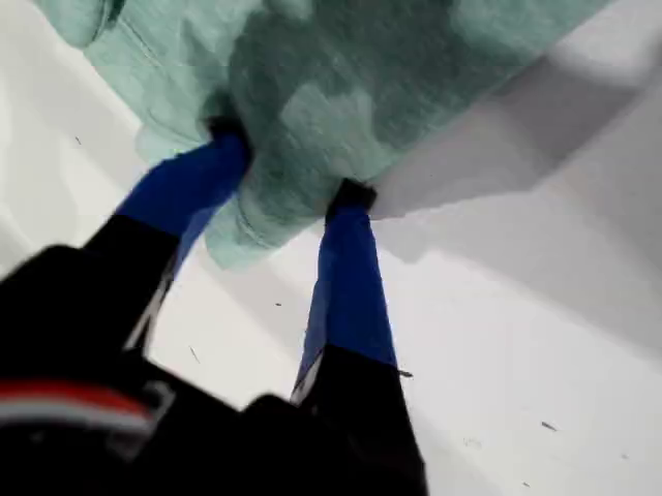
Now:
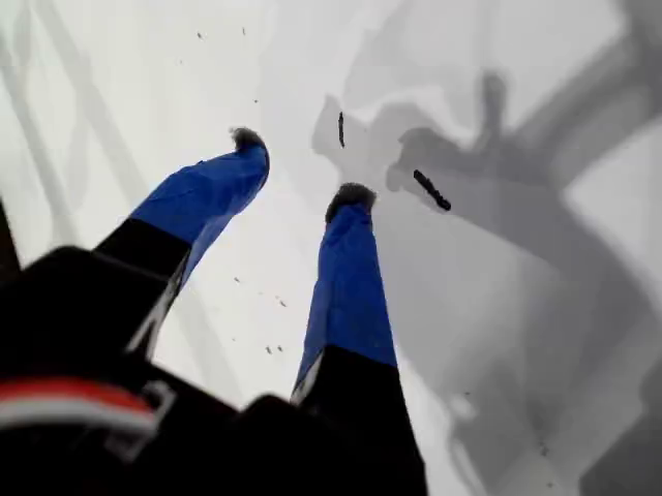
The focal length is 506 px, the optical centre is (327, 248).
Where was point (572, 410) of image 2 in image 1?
out of view
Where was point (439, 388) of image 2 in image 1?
out of view
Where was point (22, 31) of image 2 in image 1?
out of view
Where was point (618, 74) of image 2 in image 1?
out of view
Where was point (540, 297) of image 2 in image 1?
out of view
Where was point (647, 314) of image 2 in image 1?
out of view
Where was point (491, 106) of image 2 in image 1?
out of view
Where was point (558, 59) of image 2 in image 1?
out of view
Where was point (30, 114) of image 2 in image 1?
out of view
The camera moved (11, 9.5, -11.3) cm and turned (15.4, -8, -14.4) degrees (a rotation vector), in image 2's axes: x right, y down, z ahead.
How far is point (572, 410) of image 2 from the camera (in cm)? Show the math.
Same point in image 1: out of view, so can't triangulate
Estimated depth ≈ 14.0 cm
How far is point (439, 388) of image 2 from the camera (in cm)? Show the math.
Same point in image 1: out of view, so can't triangulate
Estimated depth ≈ 17.1 cm
